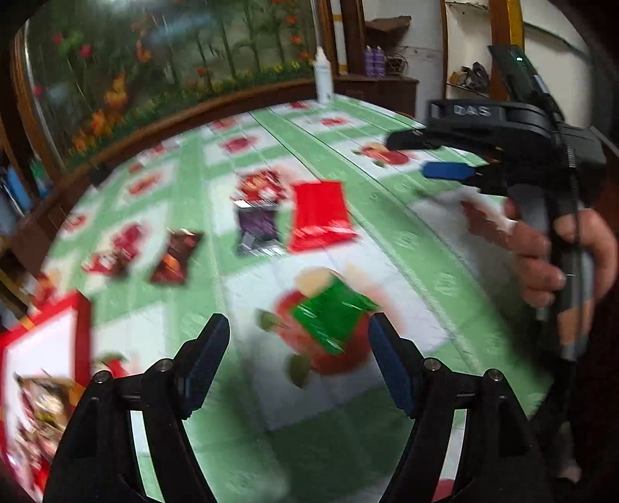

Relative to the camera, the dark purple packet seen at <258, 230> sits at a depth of 23cm.
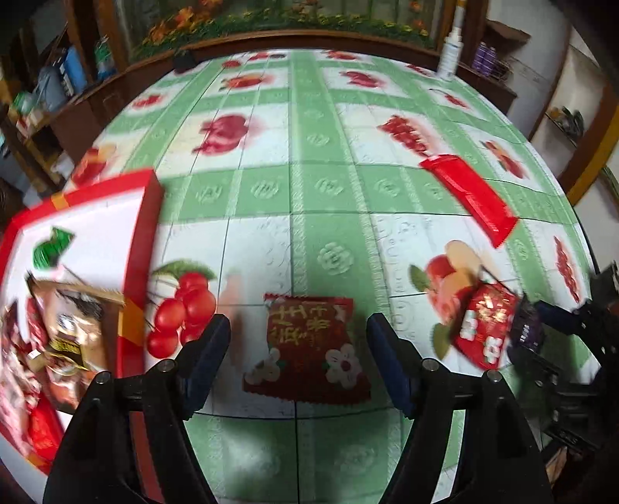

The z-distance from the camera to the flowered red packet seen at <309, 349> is 13cm.
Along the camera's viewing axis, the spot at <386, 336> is 9cm out.
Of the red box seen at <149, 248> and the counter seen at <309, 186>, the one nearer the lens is the red box.
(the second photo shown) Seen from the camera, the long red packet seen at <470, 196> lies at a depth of 17cm.
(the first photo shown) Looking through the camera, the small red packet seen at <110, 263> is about 20cm away.
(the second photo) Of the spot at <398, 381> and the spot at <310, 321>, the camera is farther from the spot at <310, 321>.
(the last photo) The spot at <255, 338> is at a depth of 13cm.
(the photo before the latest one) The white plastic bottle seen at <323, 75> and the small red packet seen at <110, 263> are 65cm apart.
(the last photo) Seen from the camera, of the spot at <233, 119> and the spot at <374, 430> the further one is the spot at <233, 119>.
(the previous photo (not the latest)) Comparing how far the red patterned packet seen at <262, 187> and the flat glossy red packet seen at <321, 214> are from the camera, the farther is the red patterned packet.
